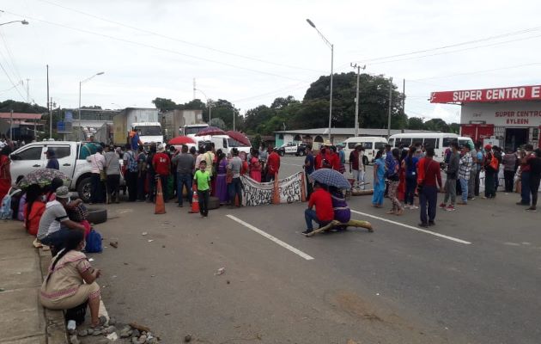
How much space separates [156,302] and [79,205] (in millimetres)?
2241

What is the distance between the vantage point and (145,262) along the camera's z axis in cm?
692

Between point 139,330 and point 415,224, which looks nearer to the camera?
point 139,330

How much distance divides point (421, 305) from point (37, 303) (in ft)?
15.1

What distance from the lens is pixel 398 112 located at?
214 ft

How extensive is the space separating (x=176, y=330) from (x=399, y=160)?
33.4 feet

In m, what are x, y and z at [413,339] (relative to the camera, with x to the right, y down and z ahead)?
(1.47, 1.71, 4.32)

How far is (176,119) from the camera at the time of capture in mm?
34656

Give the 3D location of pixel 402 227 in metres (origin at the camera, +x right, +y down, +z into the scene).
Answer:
(2.98, 1.25, 9.53)

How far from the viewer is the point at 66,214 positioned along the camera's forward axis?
20.2 ft

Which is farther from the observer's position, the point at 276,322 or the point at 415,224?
the point at 415,224

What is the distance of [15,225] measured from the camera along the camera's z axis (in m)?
9.41

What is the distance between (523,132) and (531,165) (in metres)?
22.8

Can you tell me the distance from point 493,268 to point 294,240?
347cm

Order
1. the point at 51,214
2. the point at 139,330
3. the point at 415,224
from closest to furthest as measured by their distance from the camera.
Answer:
the point at 139,330 → the point at 51,214 → the point at 415,224

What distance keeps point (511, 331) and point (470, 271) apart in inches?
81.2

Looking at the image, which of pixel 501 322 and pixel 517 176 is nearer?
pixel 501 322

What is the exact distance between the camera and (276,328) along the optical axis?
4.57 metres

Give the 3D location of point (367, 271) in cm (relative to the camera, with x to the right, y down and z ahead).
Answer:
(148, 152, 645)

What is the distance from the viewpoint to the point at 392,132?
60594 mm

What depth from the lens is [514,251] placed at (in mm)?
7625

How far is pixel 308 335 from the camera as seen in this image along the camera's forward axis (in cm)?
438

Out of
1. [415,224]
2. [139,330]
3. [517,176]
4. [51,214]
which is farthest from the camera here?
[517,176]
